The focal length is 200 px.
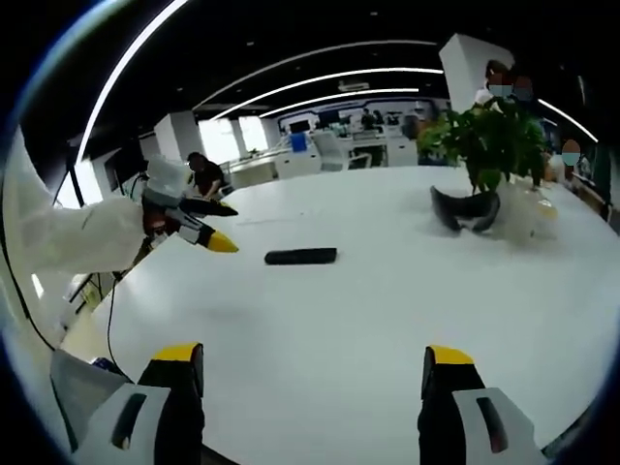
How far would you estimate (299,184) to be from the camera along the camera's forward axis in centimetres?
96.6

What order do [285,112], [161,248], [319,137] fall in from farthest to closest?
1. [285,112]
2. [319,137]
3. [161,248]

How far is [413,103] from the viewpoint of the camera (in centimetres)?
373.0

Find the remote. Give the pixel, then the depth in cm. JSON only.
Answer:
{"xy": [300, 257], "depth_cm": 40.1}

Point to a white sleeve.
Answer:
(69, 241)

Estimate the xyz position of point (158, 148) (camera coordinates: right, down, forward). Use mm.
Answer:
(-3375, -2232, 3164)

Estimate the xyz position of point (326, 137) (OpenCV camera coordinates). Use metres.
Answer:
(0.153, -1.098, 1.776)

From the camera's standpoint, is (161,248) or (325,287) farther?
(161,248)

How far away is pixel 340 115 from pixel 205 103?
334.5cm

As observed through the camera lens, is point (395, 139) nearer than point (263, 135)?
Yes

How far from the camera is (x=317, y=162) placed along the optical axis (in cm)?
239.1

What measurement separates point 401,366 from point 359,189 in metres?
0.641

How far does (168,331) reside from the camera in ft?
0.963

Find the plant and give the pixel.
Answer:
[493,144]

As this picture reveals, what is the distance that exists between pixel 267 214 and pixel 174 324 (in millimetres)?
475

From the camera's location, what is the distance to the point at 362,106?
424.7 centimetres

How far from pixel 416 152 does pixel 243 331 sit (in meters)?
2.600

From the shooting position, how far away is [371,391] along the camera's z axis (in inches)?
6.69

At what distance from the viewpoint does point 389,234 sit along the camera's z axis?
1.365 feet

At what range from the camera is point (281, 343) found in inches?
9.86
